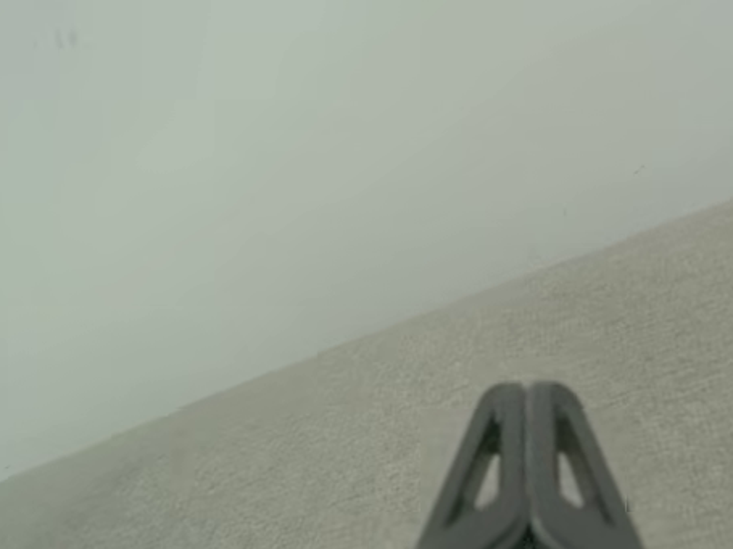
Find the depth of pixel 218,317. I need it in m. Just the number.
0.783
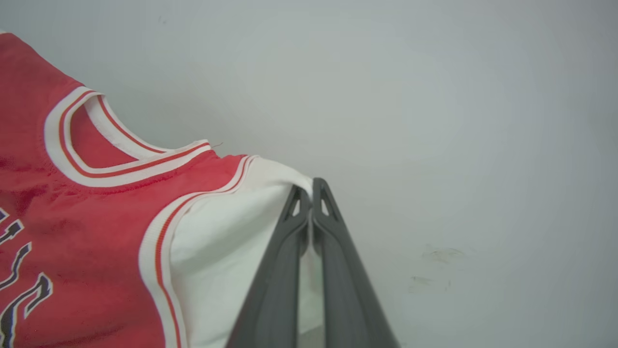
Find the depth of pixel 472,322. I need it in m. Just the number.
0.535
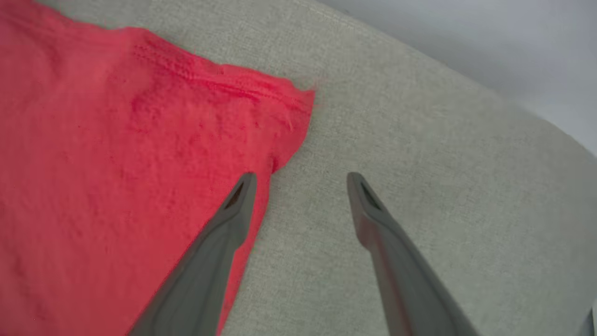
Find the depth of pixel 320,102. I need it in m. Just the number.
0.170
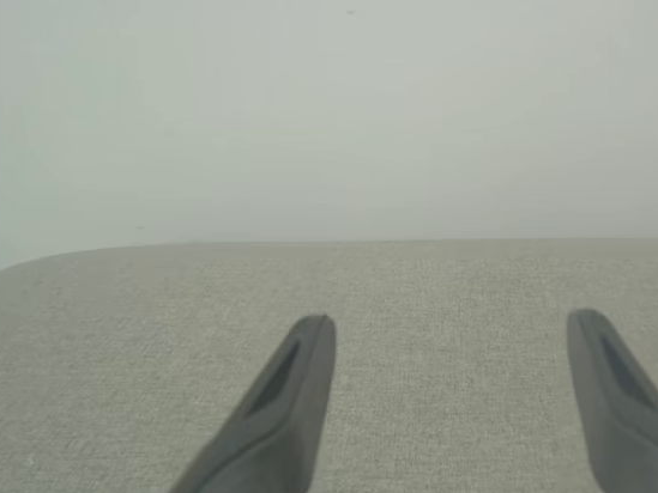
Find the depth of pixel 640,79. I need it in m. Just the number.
0.553
